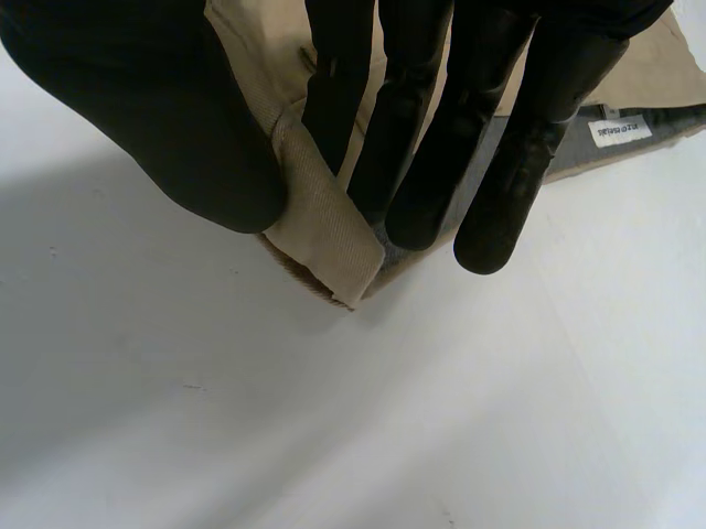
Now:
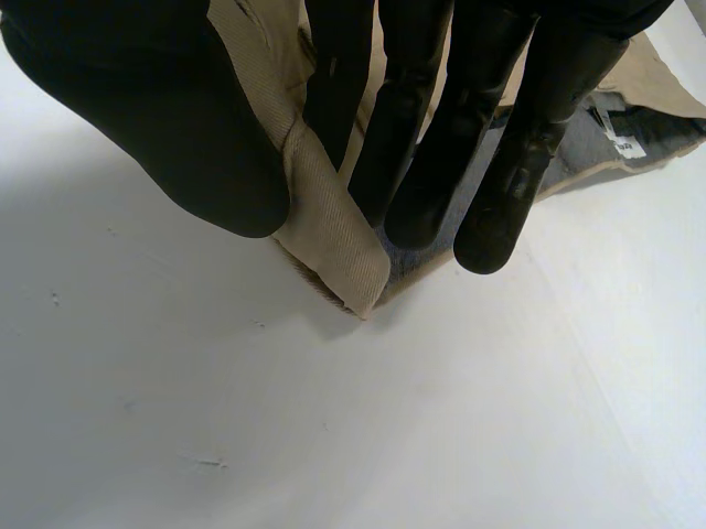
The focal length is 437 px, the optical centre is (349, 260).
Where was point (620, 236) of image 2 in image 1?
[600, 186]
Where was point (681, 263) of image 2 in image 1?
[664, 213]
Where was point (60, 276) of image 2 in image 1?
[55, 231]
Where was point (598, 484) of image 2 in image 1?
[555, 415]
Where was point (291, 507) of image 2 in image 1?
[263, 425]
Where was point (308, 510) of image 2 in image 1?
[278, 428]
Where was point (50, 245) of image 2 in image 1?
[45, 204]
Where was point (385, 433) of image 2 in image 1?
[350, 366]
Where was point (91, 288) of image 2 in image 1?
[83, 241]
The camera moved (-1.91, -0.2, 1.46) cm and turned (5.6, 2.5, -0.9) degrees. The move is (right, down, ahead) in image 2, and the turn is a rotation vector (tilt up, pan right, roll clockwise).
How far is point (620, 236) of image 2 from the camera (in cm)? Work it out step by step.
In image 1: (600, 186)
Lens distortion: small
Corrected for the turn = (600, 186) rotated by (-5.6, -2.5, 0.9) degrees = (573, 234)
Shift in x = 573 − 620 = -47 px
Pixels from centre = 573 − 349 = 224 px
Depth = (focal length × move right − pixels from centre × move ahead) ÷ shift = (437 × (-1.91) − 224 × 1.46) ÷ (-47) = (-834.67 − 327.04) ÷ (-47) = -1161.71 ÷ (-47) = 24.7 cm
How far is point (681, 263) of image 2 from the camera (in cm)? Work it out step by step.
In image 1: (664, 213)
Lens distortion: small
Corrected for the turn = (664, 213) rotated by (-5.6, -2.5, 0.9) degrees = (635, 261)
Shift in x = 635 − 681 = -46 px
Pixels from centre = 635 − 349 = 286 px
Depth = (focal length × move right − pixels from centre × move ahead) ÷ shift = (437 × (-1.91) − 286 × 1.46) ÷ (-46) = (-834.67 − 417.56) ÷ (-46) = -1252.23 ÷ (-46) = 27.2 cm
